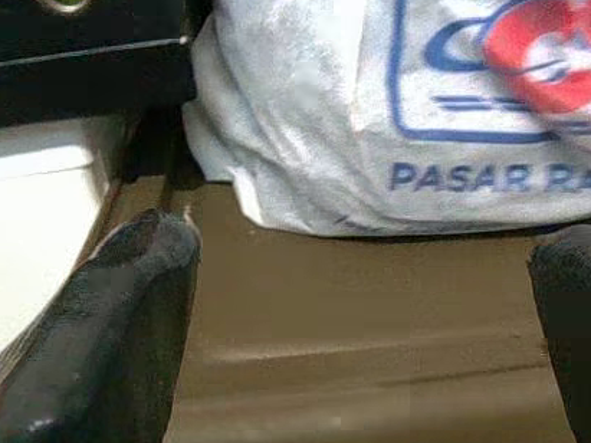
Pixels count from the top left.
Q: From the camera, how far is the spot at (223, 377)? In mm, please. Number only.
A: 213
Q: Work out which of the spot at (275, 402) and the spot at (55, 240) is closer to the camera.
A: spot at (275, 402)
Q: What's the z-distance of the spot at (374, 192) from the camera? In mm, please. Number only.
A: 282
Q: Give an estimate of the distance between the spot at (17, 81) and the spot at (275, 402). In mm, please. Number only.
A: 192
